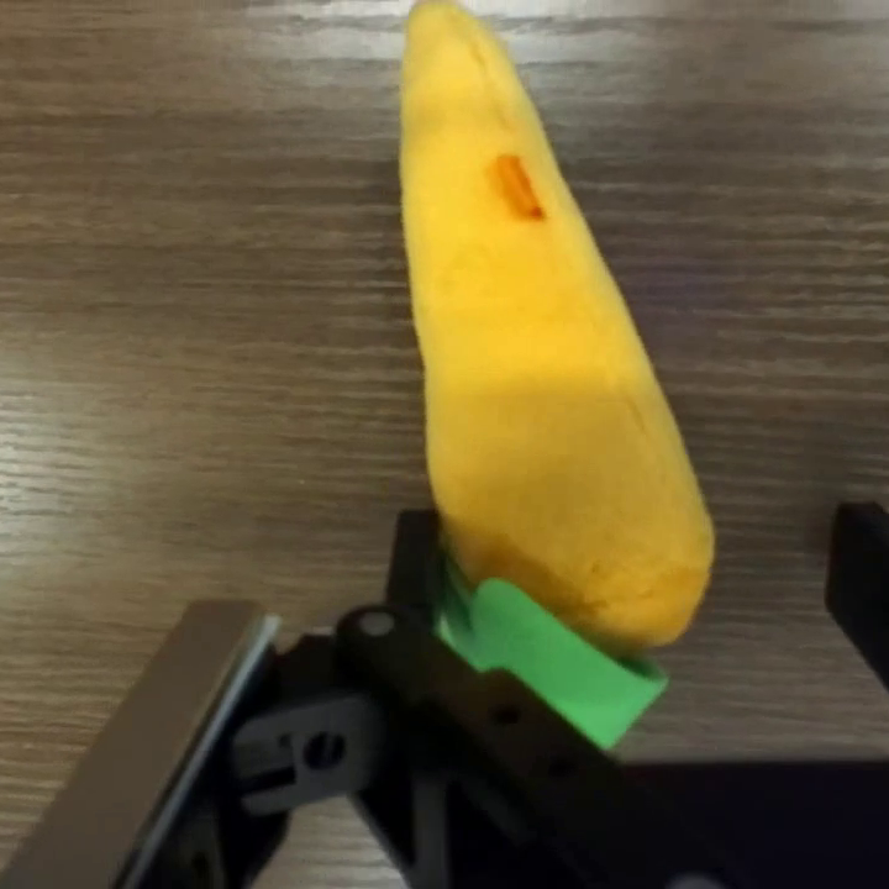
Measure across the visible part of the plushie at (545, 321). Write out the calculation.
Physical size: about 3.5 cm
Endpoints: (423, 366), (621, 294)
Apparent size = sqrt((621 - 423)^2 + (366 - 294)^2) = 211 px
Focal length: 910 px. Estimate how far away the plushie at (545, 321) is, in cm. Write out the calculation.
Depth = focal length * physical size / apparent size = 910 * 3.5 / 211 = 15.1 cm
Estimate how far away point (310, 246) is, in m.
0.18
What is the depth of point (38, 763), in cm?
21.7
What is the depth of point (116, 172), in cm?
17.9
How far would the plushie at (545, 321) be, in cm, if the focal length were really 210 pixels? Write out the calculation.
Depth = focal length * physical size / apparent size = 210 * 3.5 / 211 = 3.5 cm
